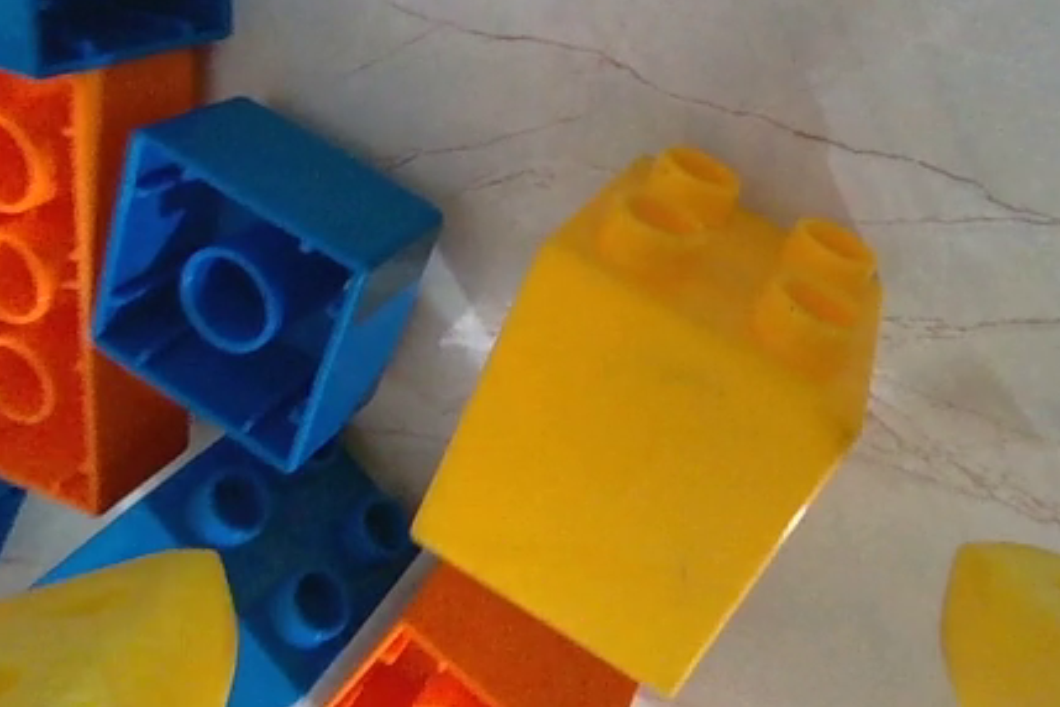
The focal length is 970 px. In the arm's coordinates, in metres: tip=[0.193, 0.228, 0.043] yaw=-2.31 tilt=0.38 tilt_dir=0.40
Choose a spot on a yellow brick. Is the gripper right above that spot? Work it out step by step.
Yellow brick: at (656, 414)
Going straight down, the gripper lands at: (592, 582)
Error right in the image ≈ 0.007 m
Error up in the image ≈ 0.020 m
Image right, in the arm's axes = (cos(yaw), sin(yaw)) = (cos(-2.31), sin(-2.31)) = (-0.674, -0.739)
Image up, in the arm's axes = (-sin(yaw), cos(yaw)) = (0.739, -0.674)
Move = error right × image right + error up × image up = 0.007 × (-0.674, -0.739) + 0.020 × (0.739, -0.674) = (0.010, -0.019) m
Goal = tip + move = (0.193, 0.228) + (0.010, -0.019) = (0.203, 0.209) m
Length of the move = √(0.010² + (-0.019)²) = 0.021 m
Lined up (within 0.02 m)? 0.021 ≥ 0.02, so no
